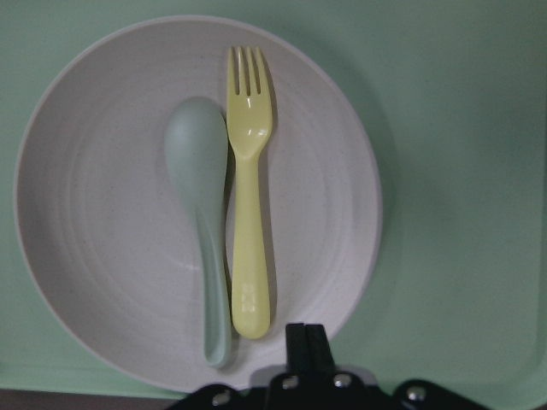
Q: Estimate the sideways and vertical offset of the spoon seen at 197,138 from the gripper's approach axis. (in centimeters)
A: left 5.4 centimeters and up 8.8 centimeters
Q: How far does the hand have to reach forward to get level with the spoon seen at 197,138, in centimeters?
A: 5.9 centimeters
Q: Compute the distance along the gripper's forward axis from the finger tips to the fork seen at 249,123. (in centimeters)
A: 6.2 centimeters
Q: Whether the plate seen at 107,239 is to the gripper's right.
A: no
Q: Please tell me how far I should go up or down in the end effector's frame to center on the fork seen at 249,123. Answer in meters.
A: up 0.096 meters
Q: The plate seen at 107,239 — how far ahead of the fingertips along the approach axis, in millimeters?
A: 81 millimeters
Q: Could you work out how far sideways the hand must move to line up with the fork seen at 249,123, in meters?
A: left 0.026 meters
